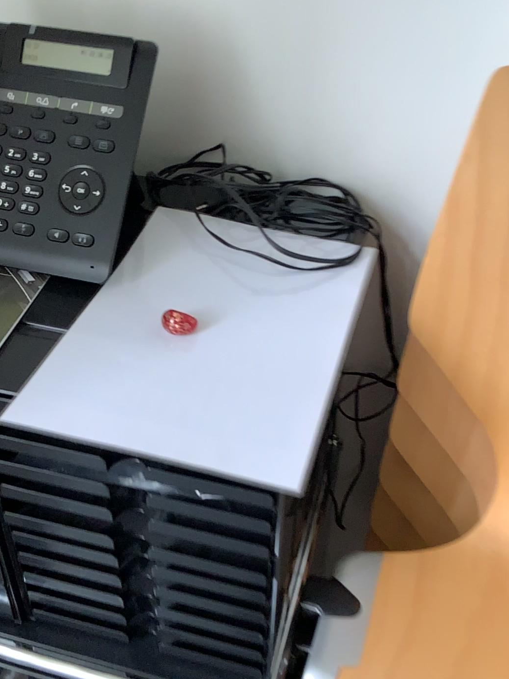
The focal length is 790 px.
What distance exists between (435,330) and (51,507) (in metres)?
0.37

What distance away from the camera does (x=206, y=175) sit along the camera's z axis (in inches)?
29.8

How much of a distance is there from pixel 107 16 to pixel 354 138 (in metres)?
0.27

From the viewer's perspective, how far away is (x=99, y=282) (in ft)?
2.16

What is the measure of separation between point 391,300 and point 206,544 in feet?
1.15

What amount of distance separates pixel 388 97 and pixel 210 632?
1.70 feet

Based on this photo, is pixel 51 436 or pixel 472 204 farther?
pixel 472 204

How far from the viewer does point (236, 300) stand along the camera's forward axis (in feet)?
2.13

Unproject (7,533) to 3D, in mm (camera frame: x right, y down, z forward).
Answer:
(-216, 170, 686)

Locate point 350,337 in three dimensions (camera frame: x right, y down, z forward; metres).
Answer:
(0.10, 0.00, 0.85)

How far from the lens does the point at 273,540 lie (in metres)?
0.97

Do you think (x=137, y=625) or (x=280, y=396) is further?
(x=137, y=625)

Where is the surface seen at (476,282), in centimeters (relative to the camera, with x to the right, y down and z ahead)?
(19, -5, 67)

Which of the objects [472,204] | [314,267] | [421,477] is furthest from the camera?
[421,477]

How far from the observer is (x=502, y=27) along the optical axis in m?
0.65

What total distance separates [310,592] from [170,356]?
0.87 ft

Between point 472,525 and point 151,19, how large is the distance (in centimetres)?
60

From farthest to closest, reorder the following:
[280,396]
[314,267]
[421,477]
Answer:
[421,477] > [314,267] > [280,396]

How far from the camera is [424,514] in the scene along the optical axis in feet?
2.89

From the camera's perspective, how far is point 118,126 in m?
0.66

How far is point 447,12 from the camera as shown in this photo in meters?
0.65

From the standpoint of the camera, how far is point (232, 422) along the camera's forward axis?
543mm
